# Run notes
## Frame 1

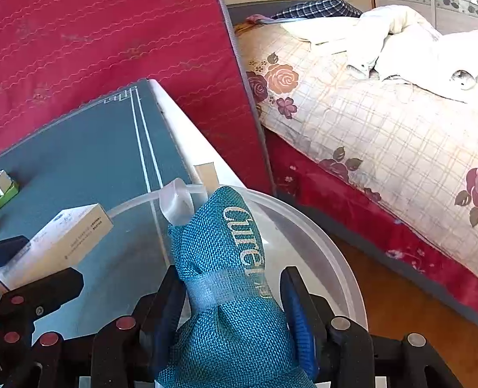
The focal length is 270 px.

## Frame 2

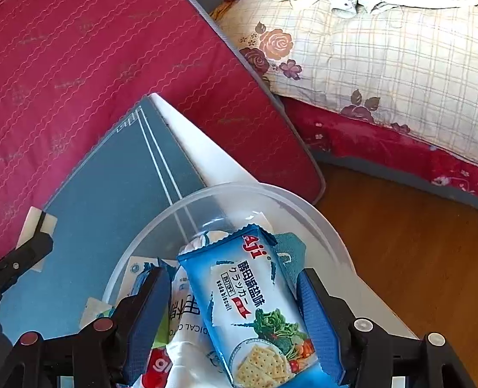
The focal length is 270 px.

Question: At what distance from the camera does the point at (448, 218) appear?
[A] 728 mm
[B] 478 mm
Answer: [A]

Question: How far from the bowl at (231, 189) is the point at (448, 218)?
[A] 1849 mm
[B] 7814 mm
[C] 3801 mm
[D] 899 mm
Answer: [D]

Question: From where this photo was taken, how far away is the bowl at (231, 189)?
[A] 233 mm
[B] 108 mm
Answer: [A]

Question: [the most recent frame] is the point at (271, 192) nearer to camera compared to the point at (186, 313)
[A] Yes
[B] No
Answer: [B]

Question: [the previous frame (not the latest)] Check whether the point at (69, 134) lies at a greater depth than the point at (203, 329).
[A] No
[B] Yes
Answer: [B]

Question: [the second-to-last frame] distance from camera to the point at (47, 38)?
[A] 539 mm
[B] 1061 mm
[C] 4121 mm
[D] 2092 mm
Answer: [A]

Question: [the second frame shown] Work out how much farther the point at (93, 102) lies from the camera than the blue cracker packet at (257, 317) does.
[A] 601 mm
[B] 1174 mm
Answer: [A]

